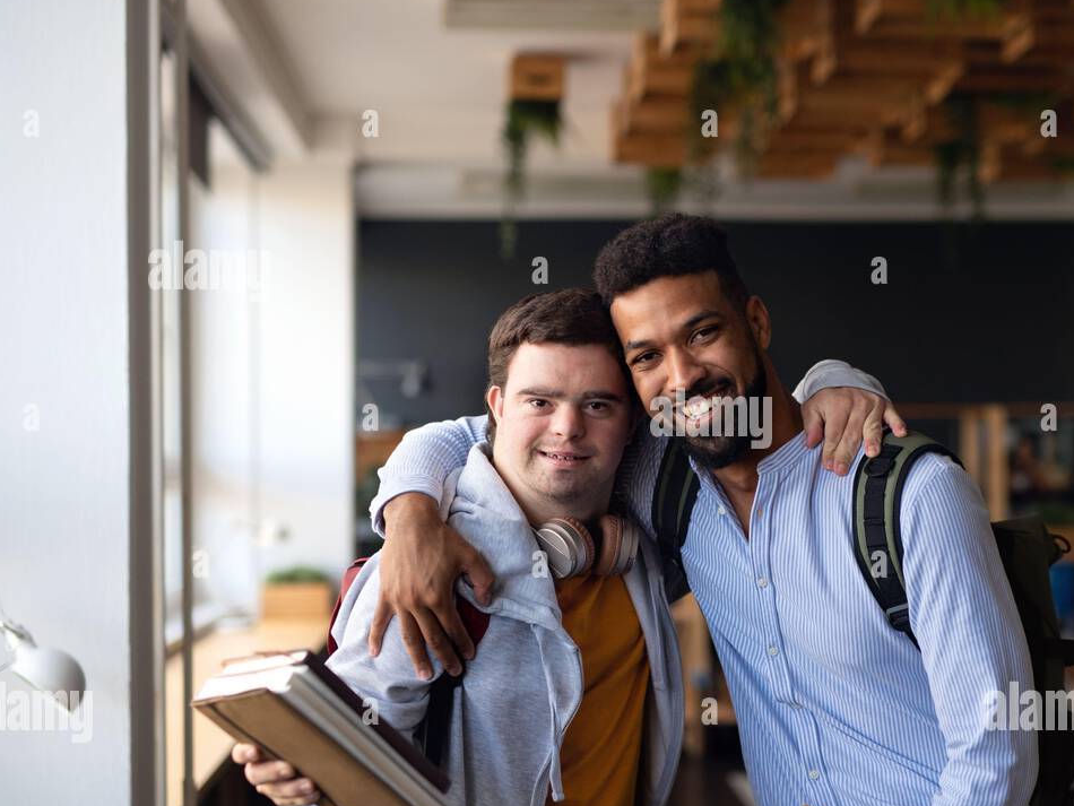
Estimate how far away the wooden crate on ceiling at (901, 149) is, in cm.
692.2
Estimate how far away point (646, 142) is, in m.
6.840
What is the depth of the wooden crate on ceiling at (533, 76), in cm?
634.0
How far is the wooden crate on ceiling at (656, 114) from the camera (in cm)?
631.6
